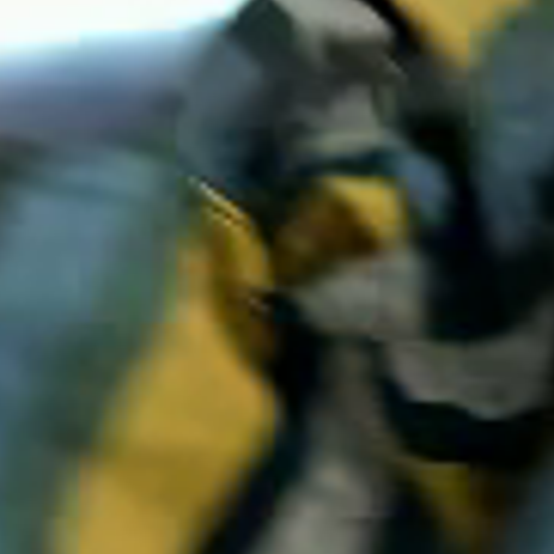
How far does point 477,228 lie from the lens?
33.0 cm

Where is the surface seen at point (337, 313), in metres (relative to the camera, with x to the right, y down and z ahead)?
(0.013, 0.008, 0.314)

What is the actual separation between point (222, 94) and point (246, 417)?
0.08 meters

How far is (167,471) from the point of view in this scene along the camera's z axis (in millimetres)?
303

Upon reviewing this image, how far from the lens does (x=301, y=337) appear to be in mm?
321

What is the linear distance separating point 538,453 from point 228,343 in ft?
0.24

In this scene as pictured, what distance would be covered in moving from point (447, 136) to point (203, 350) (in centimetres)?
7.7

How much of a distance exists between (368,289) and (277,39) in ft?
0.23

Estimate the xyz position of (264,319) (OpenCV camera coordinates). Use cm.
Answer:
(-0.3, 0.9, 32.2)

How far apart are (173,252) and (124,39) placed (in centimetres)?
7.1

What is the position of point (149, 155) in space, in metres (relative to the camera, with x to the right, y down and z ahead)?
(-0.028, -0.027, 0.329)

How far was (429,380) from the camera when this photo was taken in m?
0.32

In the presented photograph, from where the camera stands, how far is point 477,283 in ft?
1.07

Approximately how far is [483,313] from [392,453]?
0.04 metres

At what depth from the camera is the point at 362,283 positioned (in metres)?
0.31

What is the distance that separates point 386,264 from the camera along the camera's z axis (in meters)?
0.32

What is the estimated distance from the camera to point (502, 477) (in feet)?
1.05

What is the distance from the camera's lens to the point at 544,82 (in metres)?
0.34
